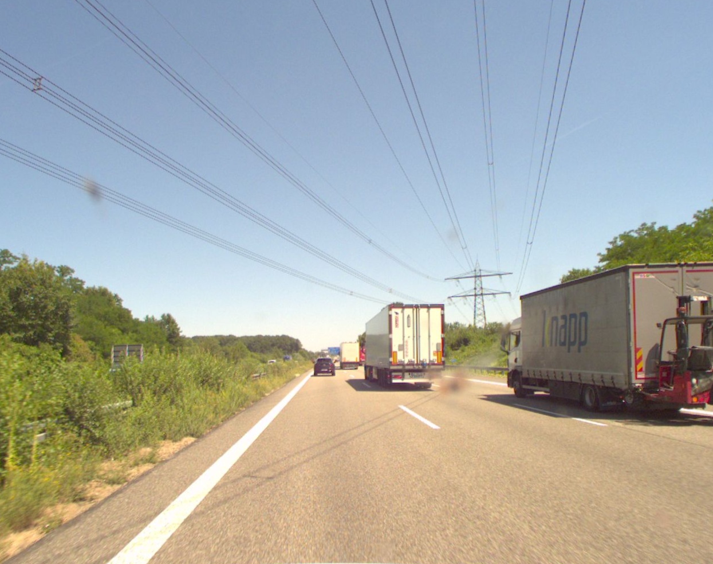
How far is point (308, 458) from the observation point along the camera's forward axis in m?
8.14

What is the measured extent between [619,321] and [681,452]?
18.9ft

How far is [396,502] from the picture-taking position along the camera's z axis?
5623 millimetres

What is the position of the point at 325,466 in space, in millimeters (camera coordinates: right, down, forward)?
(-464, 2568, 7575)

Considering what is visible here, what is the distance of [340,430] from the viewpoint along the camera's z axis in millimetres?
11453

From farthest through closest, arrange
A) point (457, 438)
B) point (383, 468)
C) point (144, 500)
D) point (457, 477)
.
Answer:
point (457, 438) → point (383, 468) → point (457, 477) → point (144, 500)

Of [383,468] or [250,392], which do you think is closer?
[383,468]

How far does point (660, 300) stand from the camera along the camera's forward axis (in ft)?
41.5

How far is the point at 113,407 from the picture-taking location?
8.72 m

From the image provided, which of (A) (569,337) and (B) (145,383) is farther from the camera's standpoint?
(A) (569,337)

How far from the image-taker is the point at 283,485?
20.7 ft

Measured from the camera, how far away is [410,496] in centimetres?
589

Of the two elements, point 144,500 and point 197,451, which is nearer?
point 144,500

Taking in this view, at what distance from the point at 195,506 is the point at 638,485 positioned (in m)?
5.05

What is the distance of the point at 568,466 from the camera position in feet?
24.7

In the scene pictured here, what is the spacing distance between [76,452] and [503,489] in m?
5.60

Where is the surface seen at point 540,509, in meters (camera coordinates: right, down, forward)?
(1.79, 2.21, 5.36)

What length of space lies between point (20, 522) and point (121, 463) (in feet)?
10.7

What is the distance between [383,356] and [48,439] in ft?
74.6

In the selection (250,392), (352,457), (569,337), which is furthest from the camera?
(250,392)

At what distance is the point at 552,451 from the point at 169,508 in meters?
6.06

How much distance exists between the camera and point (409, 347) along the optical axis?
81.5ft

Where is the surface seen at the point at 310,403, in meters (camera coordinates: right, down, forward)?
(-1.68, 4.19, 19.02)
